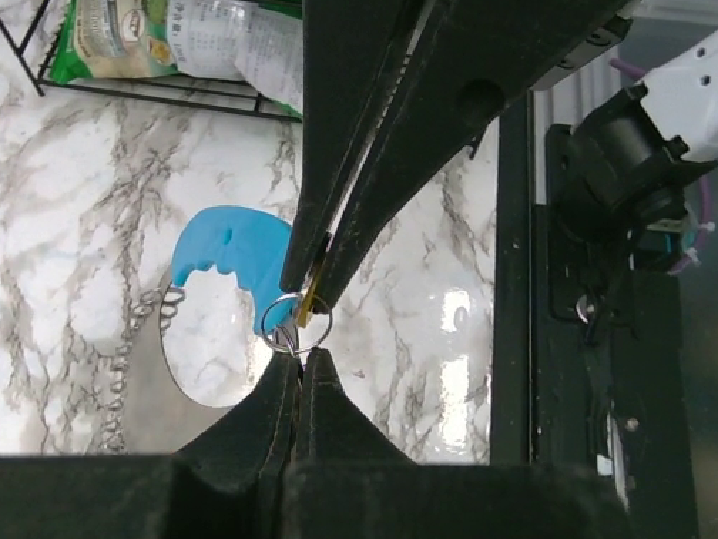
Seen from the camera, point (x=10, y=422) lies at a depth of 42 cm.
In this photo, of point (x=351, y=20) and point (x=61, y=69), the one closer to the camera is point (x=351, y=20).
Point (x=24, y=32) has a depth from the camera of 56 cm.
